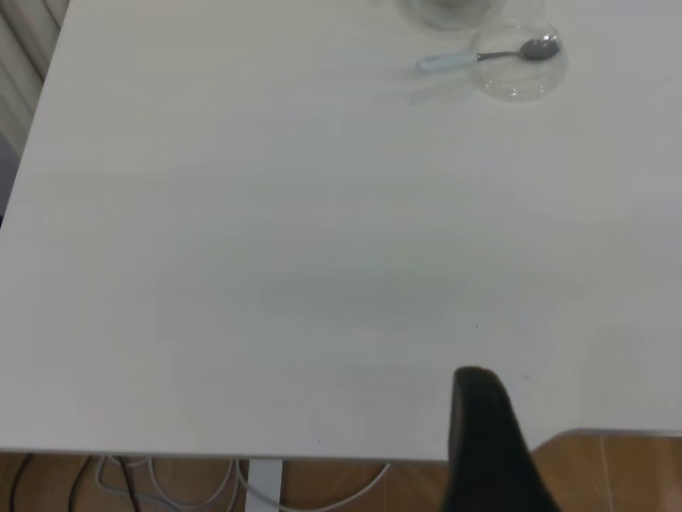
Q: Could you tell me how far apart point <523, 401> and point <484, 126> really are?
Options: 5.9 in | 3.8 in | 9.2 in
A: 9.2 in
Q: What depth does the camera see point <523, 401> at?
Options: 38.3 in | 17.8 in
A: 17.8 in
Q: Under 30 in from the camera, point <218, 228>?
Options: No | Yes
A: Yes
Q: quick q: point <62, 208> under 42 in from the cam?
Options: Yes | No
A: Yes
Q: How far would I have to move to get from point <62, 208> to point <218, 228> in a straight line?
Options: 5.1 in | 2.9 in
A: 5.1 in
